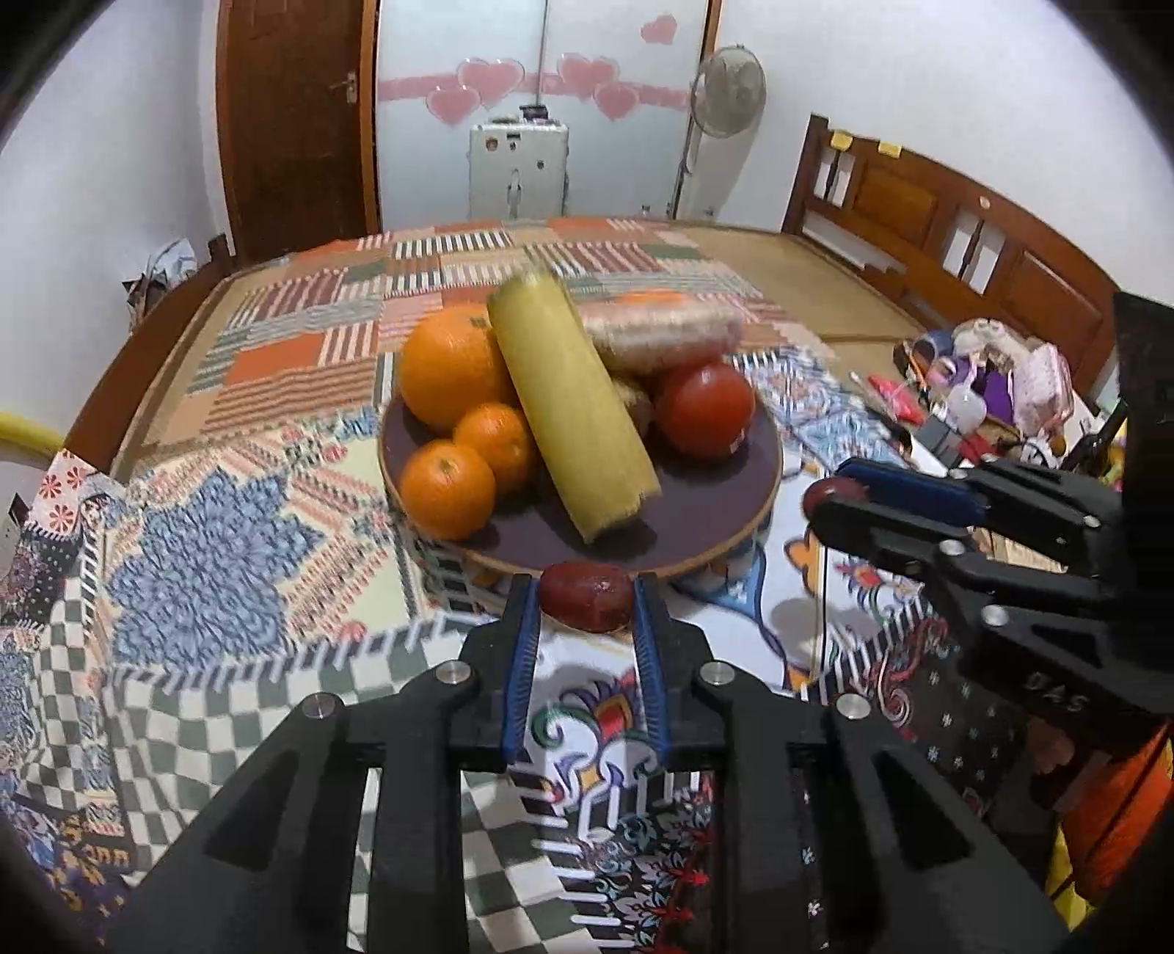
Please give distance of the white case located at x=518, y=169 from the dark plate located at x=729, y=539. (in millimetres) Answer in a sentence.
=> The vector from the white case located at x=518, y=169 to the dark plate located at x=729, y=539 has a length of 1697 millimetres.
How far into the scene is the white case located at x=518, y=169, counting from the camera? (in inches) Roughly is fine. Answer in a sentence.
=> From where the picture was taken, the white case located at x=518, y=169 is about 54 inches away.
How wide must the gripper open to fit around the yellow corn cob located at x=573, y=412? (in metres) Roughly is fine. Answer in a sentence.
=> The yellow corn cob located at x=573, y=412 has a width of 0.04 metres.
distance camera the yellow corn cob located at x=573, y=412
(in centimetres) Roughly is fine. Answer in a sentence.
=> Along the camera's viewing axis, the yellow corn cob located at x=573, y=412 is 16 centimetres out.
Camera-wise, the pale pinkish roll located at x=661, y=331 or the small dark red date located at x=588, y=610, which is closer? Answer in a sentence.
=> Of the pale pinkish roll located at x=661, y=331 and the small dark red date located at x=588, y=610, the lower depth value goes to the small dark red date.
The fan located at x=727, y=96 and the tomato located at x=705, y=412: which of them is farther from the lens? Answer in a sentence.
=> Comparing the fan located at x=727, y=96 with the tomato located at x=705, y=412, the object at greater depth is the fan.
